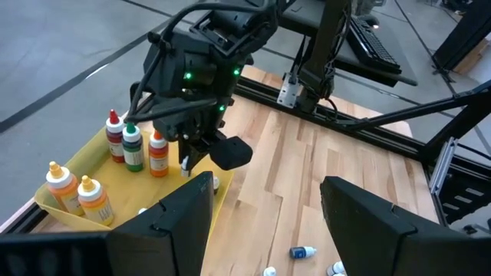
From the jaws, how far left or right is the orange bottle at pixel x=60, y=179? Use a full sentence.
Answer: The left-right offset of the orange bottle at pixel x=60, y=179 with respect to the end effector is 26 centimetres left.
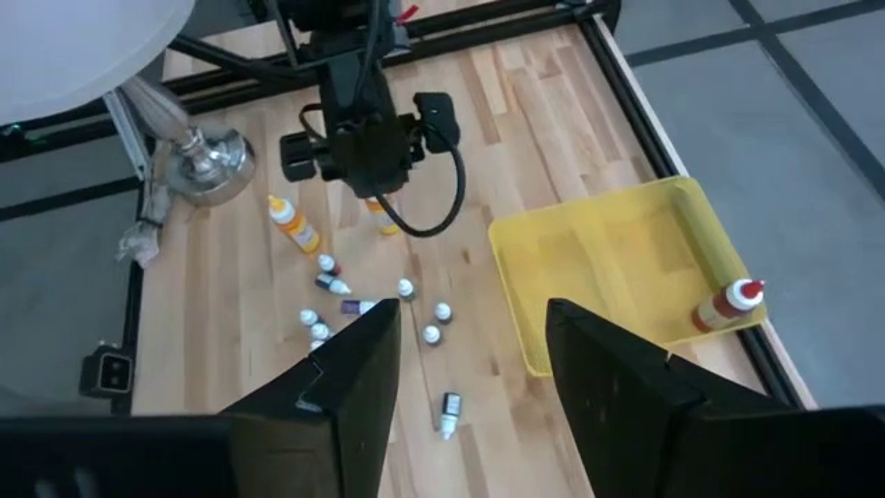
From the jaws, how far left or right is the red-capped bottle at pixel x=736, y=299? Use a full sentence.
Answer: The left-right offset of the red-capped bottle at pixel x=736, y=299 with respect to the end effector is 28 centimetres right.
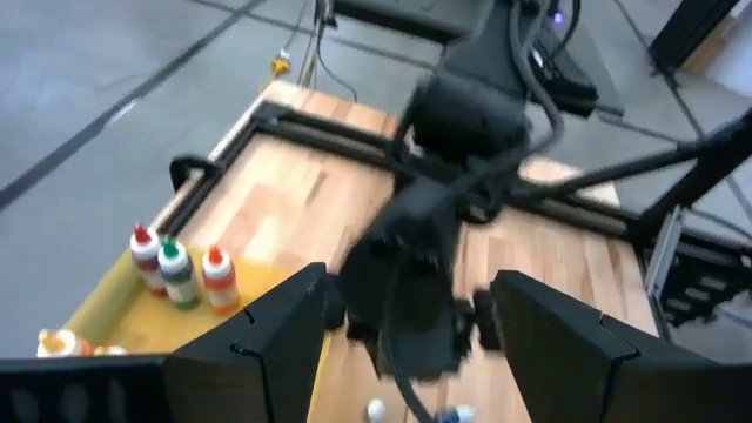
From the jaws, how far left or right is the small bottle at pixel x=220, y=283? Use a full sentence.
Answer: The left-right offset of the small bottle at pixel x=220, y=283 with respect to the end effector is 19 centimetres left.
